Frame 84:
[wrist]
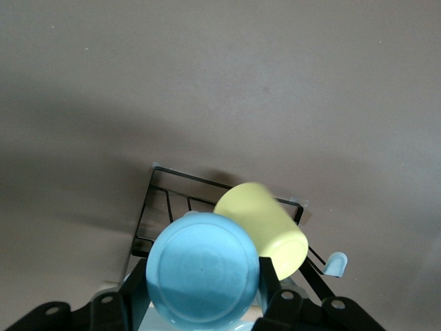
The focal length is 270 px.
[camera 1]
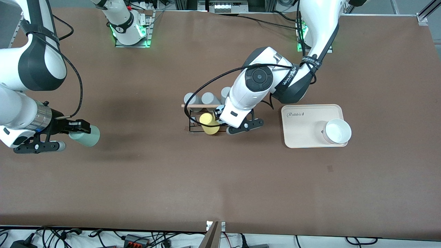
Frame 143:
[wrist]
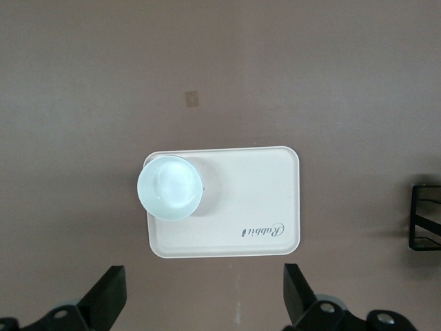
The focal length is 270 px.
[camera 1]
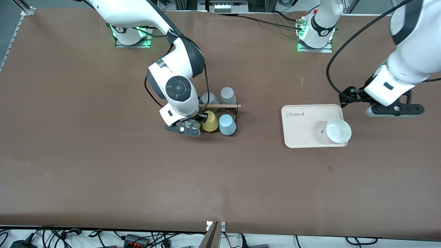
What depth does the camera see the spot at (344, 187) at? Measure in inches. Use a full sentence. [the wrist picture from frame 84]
From where the picture was taken, the spot at (344, 187) is about 16.7 inches away.
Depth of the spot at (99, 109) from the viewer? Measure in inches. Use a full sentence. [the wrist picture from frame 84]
Seen from the camera, the spot at (99, 109) lies at a depth of 13.1 inches.
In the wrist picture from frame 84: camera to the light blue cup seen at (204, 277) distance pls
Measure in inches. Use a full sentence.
The distance between the lens and the light blue cup seen at (204, 277) is 5.3 inches.
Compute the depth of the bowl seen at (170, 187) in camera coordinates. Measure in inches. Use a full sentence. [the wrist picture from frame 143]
The photo places the bowl seen at (170, 187) at a depth of 20.6 inches.
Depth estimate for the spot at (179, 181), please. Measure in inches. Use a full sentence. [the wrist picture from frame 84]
Looking through the camera, the spot at (179, 181) is about 14.7 inches away.
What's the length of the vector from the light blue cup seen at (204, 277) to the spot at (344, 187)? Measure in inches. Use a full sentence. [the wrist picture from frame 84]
The distance of the light blue cup seen at (204, 277) from the spot at (344, 187) is about 14.0 inches.
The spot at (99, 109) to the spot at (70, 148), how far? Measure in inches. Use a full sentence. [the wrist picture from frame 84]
A straight line from the spot at (99, 109) to the spot at (70, 148) would be 2.4 inches long.
